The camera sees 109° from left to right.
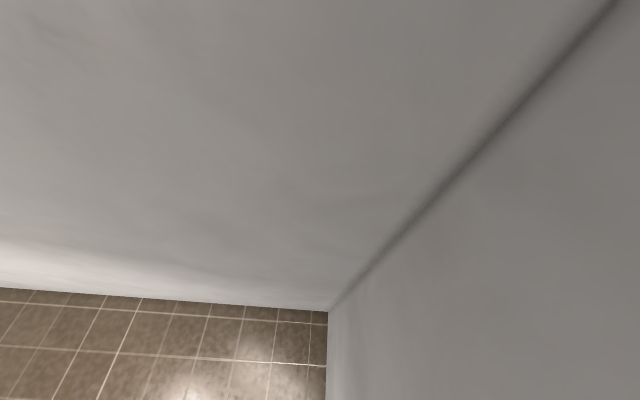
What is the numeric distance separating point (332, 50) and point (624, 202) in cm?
31.2

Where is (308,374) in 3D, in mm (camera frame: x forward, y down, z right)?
(1831, 1401, -92)

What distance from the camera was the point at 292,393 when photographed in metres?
1.759

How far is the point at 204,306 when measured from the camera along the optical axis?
202.5 centimetres

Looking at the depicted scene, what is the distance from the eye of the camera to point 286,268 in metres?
1.015

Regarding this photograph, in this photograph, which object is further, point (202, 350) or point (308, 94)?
point (202, 350)

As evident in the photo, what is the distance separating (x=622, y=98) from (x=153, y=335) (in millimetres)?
2635

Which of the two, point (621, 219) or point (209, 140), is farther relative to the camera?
point (209, 140)

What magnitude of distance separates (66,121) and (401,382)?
34.31 inches

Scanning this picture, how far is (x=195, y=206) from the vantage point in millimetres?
594

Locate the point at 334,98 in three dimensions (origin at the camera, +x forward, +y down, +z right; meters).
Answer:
(0.317, -0.141, 0.020)

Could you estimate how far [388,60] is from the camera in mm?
272

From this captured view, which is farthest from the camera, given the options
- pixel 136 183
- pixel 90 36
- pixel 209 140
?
pixel 136 183

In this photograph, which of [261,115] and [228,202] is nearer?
[261,115]

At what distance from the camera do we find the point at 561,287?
9.35 inches

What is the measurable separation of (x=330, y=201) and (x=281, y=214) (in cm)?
14.7

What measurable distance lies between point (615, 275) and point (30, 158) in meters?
0.901

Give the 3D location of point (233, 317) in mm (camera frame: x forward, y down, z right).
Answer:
(1999, 1030, -758)

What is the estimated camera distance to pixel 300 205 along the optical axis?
22.04 inches

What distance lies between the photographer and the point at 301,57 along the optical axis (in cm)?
27.5

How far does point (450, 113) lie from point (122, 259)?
1363 millimetres

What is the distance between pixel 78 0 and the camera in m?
0.240

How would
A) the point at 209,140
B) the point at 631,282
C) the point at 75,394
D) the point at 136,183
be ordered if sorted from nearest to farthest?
the point at 631,282
the point at 209,140
the point at 136,183
the point at 75,394
